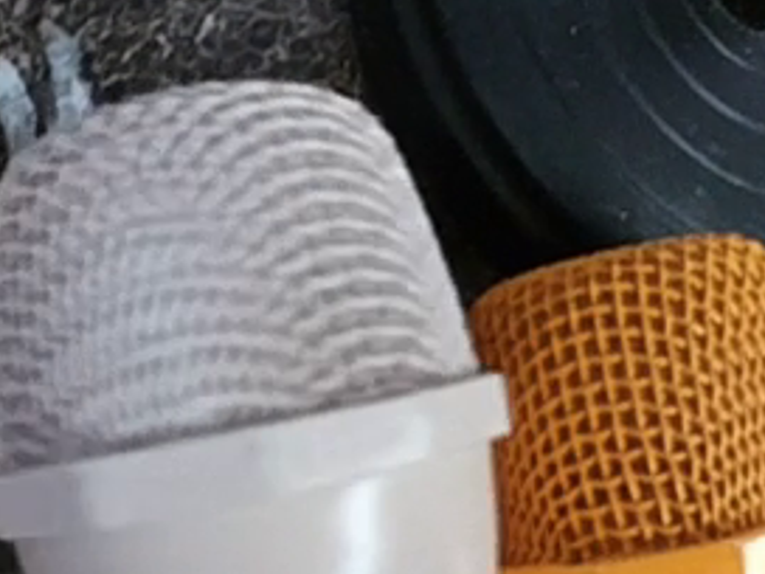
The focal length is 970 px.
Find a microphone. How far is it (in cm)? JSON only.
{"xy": [248, 417], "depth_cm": 6.8}
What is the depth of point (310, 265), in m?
0.073
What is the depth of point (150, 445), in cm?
6.7
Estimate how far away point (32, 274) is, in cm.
7.3
